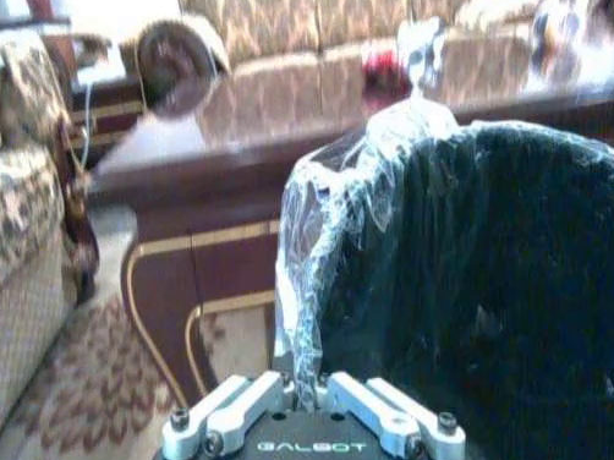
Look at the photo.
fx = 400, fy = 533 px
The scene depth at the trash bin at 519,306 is 26.9 cm.
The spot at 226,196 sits 59.2 cm from the camera.
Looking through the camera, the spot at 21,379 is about 95.3 cm away.
